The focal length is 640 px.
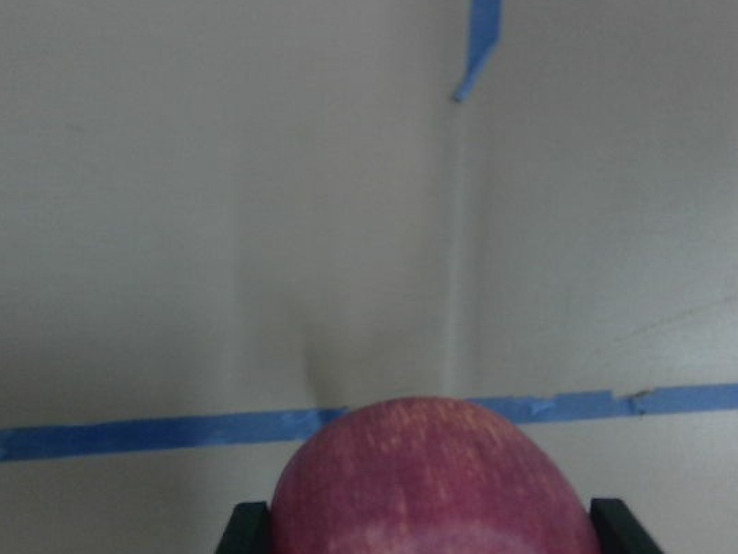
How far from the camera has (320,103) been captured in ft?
0.61

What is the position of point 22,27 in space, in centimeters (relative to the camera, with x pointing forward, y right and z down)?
(17.1, -9.1, -6.5)

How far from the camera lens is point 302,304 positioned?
0.637ft

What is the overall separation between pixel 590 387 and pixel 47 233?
0.574 ft

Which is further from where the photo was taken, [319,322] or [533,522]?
[319,322]

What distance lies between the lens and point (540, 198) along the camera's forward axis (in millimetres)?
203

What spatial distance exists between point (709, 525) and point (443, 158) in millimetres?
169

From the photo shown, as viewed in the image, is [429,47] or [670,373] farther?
[670,373]

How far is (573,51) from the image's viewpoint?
198mm

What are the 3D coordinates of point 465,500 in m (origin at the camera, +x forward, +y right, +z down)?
(0.141, 0.021, 0.050)

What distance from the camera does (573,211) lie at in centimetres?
20.6

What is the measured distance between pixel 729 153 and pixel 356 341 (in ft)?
0.46

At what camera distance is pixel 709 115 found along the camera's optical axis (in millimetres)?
210

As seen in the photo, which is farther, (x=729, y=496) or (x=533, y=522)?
(x=729, y=496)

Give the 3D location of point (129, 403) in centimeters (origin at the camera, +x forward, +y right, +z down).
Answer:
(18.9, -7.1, 3.7)

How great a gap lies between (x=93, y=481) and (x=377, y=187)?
122mm

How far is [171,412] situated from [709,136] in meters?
0.19

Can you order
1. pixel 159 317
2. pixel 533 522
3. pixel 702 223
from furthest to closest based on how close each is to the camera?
pixel 702 223, pixel 159 317, pixel 533 522

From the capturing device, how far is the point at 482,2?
0.627 ft

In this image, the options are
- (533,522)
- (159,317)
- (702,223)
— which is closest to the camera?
(533,522)

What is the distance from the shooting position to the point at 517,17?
0.19 meters

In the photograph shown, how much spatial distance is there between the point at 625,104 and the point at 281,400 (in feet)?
0.47

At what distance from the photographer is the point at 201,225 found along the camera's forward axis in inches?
7.31
